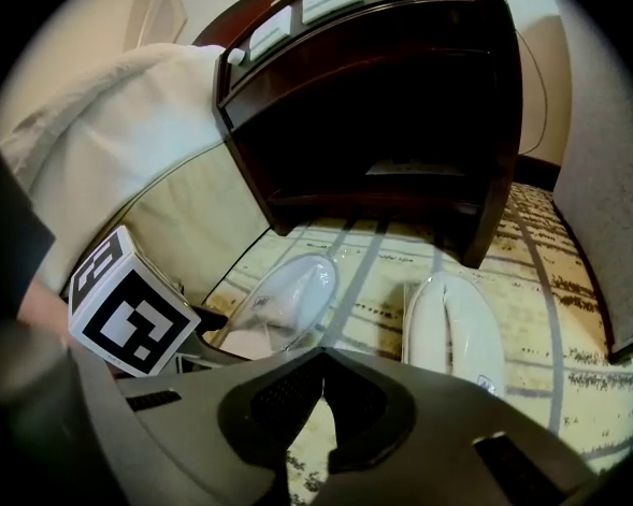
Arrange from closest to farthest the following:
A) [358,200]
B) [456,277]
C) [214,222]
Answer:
[456,277] < [358,200] < [214,222]

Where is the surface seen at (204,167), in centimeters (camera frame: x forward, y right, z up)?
(31.8, -26.0, 20.4)

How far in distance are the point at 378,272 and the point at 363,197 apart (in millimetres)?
134

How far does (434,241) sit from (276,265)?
0.351m

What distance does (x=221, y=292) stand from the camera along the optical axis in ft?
1.232

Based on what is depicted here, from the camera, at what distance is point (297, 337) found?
185 mm

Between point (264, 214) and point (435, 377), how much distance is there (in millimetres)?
509

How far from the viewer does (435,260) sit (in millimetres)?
250

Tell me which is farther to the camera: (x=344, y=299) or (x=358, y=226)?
(x=358, y=226)

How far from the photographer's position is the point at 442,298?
146mm

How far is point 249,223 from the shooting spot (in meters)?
0.450

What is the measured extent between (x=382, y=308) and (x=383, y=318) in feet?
0.053

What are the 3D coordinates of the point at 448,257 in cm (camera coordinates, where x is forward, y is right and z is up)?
(24.5, 24.0, -0.4)

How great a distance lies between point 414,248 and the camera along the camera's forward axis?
0.285m

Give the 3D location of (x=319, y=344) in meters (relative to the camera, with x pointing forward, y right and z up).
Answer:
(0.215, 0.004, -0.133)

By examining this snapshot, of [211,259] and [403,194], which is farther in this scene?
[211,259]

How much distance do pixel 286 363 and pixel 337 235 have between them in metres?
0.337

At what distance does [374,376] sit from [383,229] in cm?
33.9

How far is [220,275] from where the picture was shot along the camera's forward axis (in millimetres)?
402

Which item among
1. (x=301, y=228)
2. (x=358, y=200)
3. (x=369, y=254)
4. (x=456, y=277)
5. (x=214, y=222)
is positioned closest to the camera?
(x=456, y=277)

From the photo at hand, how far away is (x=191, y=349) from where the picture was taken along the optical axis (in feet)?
0.317

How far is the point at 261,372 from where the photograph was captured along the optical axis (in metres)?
0.065

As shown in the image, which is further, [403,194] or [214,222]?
[214,222]
